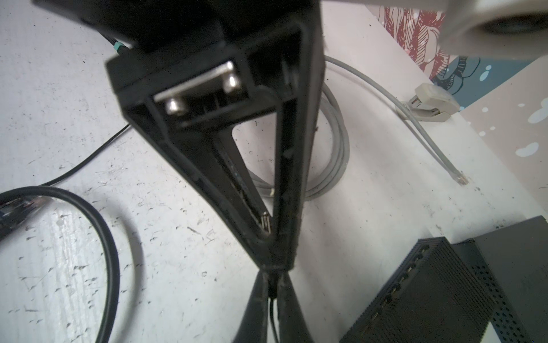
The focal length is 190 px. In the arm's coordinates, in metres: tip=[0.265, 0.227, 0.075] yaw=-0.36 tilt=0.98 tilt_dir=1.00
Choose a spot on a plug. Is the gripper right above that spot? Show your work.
Plug: at (272, 289)
Going straight down, the gripper lands at: (245, 277)
Error right in the image ≈ -0.003 m
Error up in the image ≈ -0.003 m
Image right, in the arm's axes = (cos(yaw), sin(yaw)) = (cos(-0.36), sin(-0.36)) = (0.936, -0.352)
Image up, in the arm's axes = (-sin(yaw), cos(yaw)) = (0.352, 0.936)
Move = error right × image right + error up × image up = -0.003 × (0.936, -0.352) + (-0.003) × (0.352, 0.936) = (-0.004, -0.002) m
Goal = tip + move = (0.265, 0.227) + (-0.004, -0.002) = (0.261, 0.225) m
Distance to move = √((-0.004)² + (-0.002)²) = 0.004 m
Lined up (within 0.02 m)? 0.004 < 0.02, so yes
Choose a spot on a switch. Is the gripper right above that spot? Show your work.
Switch: at (429, 296)
Going straight down, the gripper lands at: (245, 277)
Error right in the image ≈ 0.153 m
Error up in the image ≈ -0.014 m
Image right, in the arm's axes = (cos(yaw), sin(yaw)) = (cos(-0.36), sin(-0.36)) = (0.936, -0.352)
Image up, in the arm's axes = (-sin(yaw), cos(yaw)) = (0.352, 0.936)
Move = error right × image right + error up × image up = 0.153 × (0.936, -0.352) + (-0.014) × (0.352, 0.936) = (0.138, -0.067) m
Goal = tip + move = (0.265, 0.227) + (0.138, -0.067) = (0.403, 0.160) m
Distance to move = √(0.138² + (-0.067)²) = 0.153 m
Lined up (within 0.02 m)? 0.153 ≥ 0.02, so no
